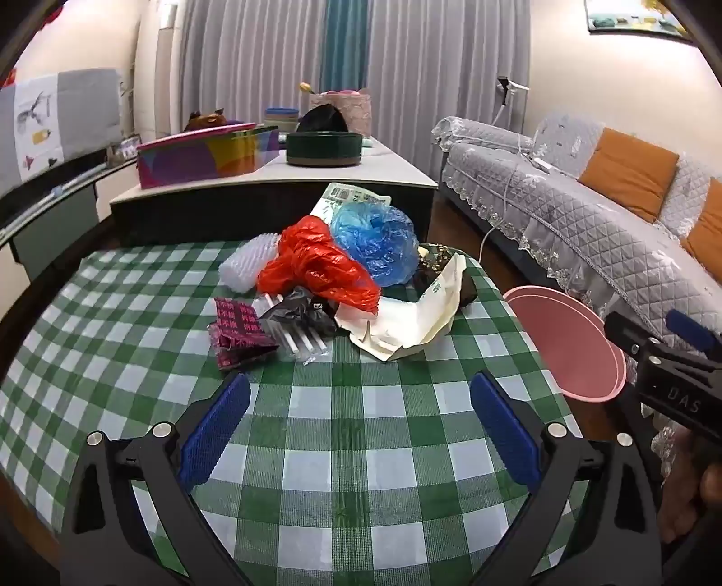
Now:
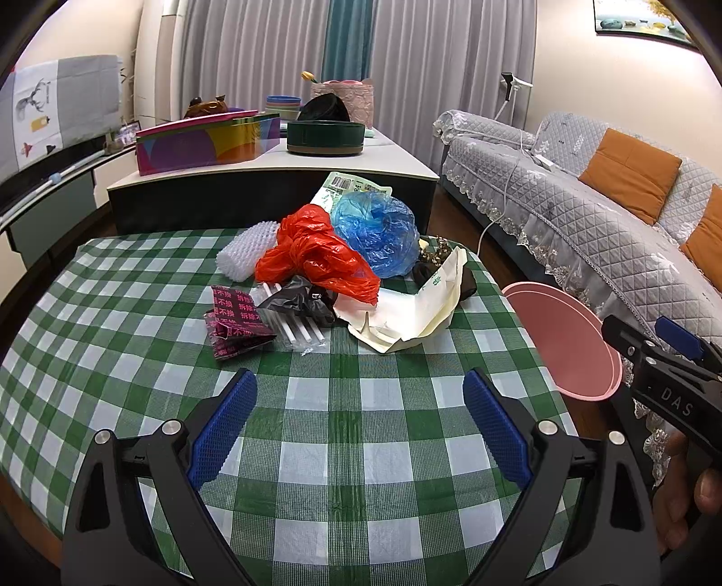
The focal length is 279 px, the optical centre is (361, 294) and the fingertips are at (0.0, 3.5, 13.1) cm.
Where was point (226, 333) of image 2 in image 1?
[229, 344]
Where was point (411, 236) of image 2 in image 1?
[410, 245]
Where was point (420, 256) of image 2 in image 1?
[420, 264]
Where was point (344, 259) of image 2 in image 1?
[344, 269]
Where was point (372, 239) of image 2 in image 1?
[372, 249]
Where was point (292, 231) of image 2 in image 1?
[292, 242]
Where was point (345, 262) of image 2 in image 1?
[346, 271]
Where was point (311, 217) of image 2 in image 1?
[311, 228]
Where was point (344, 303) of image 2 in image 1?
[346, 312]
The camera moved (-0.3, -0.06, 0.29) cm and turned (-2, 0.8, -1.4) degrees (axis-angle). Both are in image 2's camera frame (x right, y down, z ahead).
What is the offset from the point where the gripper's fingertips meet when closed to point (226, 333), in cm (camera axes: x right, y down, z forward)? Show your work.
Match in image 1: (229, 344)
Lens distortion: small
Without the rotation = (229, 344) rotated by (2, -0.8, 1.4) degrees = (224, 331)
Parallax in x = 224 - 226 = -2 px, too small to triangulate
Depth by eye ~ 21.0 cm
Right of the camera ~ -11.2 cm
Down from the camera ~ 3.3 cm
From the fingertips = (right, down, depth) - fingertips = (-11.2, 3.3, 21.0) - (0.0, 3.5, 13.1) = (-11.2, -0.2, 7.9) cm
If I closed now, would that point be between the fingertips? no
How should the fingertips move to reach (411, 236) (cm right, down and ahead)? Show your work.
Match in image 1: (410, 245)
Lens distortion: small
Without the rotation = (410, 245) rotated by (2, -0.8, 1.4) degrees = (408, 236)
Parallax in x = 408 - 411 = -3 px, too small to triangulate
Depth by eye ~ 28.7 cm
Right of the camera ~ 5.3 cm
Down from the camera ~ -6.1 cm
From the fingertips = (right, down, depth) - fingertips = (5.3, -6.1, 28.7) - (0.0, 3.5, 13.1) = (5.3, -9.6, 15.6) cm
If I closed now, would that point be between the fingertips? no
